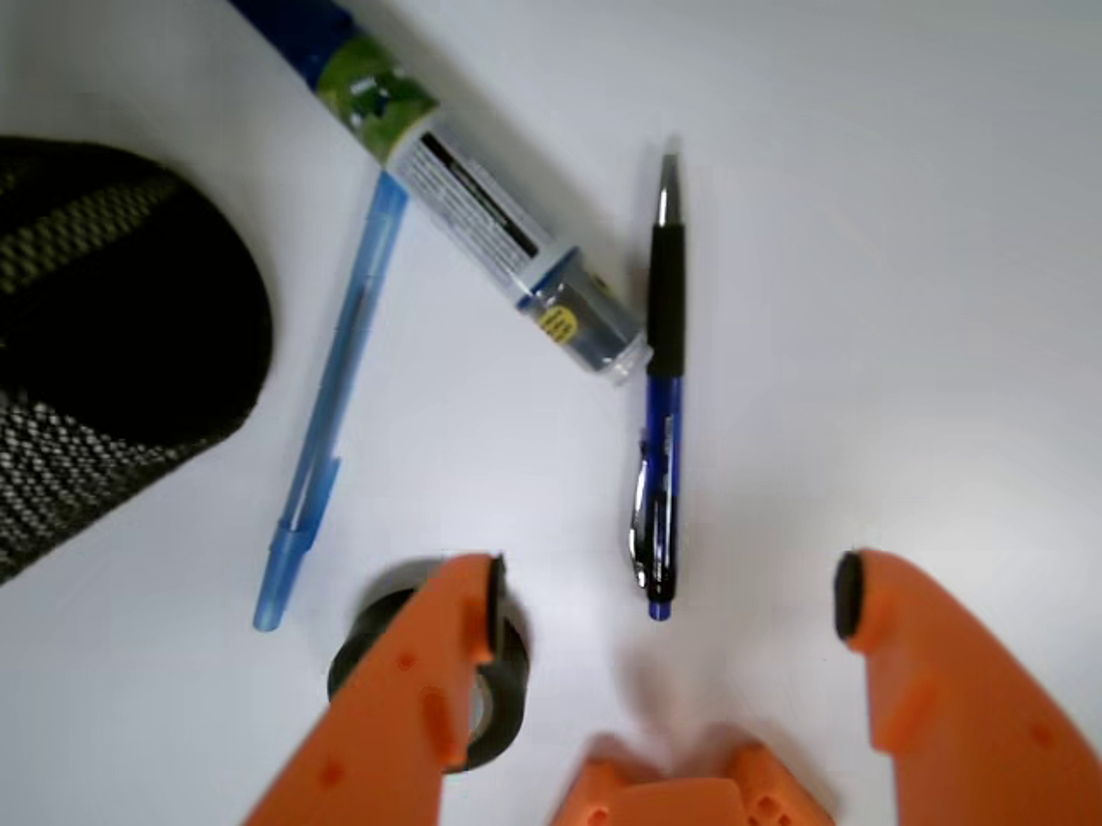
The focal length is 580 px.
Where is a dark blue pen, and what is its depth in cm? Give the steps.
Location: (663, 388)
Endpoints: (651, 616), (669, 150)
Size in pixels = sqrt((669 - 651)^2 + (616 - 150)^2) = 466 px
Actual size ≈ 13.4 cm
Depth = focal length * actual size / size in pixels = 580 * 13.4 / 466 = 16.7 cm
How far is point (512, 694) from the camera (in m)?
0.19
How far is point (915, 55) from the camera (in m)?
0.14
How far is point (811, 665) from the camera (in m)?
0.20
